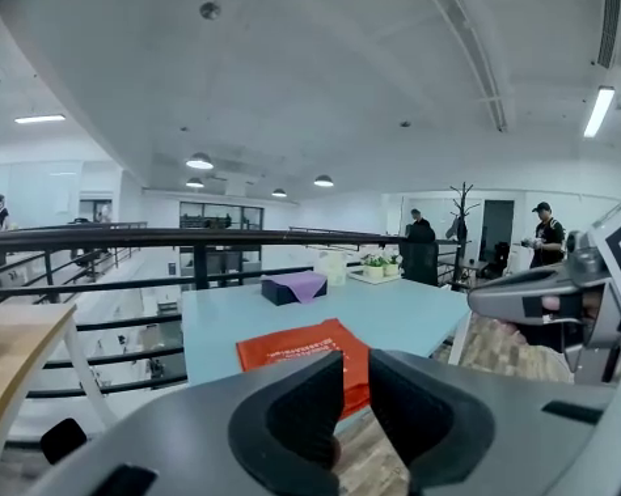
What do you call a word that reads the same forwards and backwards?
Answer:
A palindrome
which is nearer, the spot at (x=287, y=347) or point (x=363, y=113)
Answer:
The spot at (x=287, y=347)
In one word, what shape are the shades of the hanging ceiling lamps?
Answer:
Dome
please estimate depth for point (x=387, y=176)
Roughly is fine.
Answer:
434 centimeters
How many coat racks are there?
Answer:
Just one.
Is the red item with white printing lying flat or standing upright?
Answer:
It is lying flat on the table.
